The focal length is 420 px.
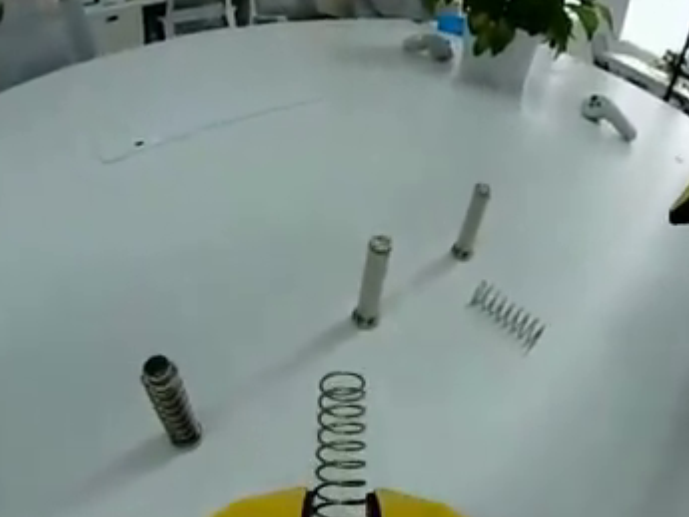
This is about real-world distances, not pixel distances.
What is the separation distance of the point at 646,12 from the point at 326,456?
5.786 meters

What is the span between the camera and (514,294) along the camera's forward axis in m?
0.283

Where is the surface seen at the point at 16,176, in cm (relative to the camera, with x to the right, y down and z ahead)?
(-36.5, -10.2, 36.2)

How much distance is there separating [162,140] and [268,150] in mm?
126

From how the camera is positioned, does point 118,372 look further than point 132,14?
No

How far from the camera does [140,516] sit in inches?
5.78

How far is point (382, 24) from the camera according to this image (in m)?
1.221

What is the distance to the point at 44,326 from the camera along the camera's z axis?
220mm

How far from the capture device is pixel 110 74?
65.5 centimetres

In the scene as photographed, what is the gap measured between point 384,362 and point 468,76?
0.704 metres

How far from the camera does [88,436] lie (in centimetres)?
17.2

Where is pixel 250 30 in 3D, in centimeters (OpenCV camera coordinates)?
(-24.3, -60.2, 97.4)

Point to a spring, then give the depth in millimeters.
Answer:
(340, 444), 187 millimeters

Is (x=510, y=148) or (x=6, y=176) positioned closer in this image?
(x=6, y=176)

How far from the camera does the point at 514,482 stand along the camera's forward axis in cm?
17.6

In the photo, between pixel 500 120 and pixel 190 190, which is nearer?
pixel 190 190

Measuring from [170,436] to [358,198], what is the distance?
0.245 metres

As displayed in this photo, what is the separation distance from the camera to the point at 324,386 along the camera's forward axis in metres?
0.213
